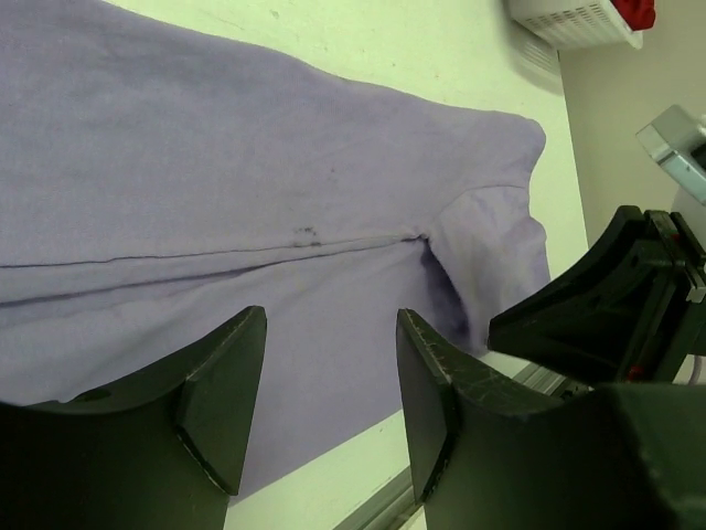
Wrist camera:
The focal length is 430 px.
Point (345, 254) has a depth from the camera of 27.4 cm.
Point (541, 354) has a depth from the camera of 29.0 cm.
The purple t-shirt near (220, 188) has a depth from the camera of 21.3 cm.
Point (213, 172) has a depth from the camera of 21.1 cm.
Point (498, 96) has a depth from the camera of 47.7 cm.
Point (389, 110) has a depth from the camera of 32.1 cm.
From the viewpoint of this photo, point (174, 40) is 20.2 cm away.
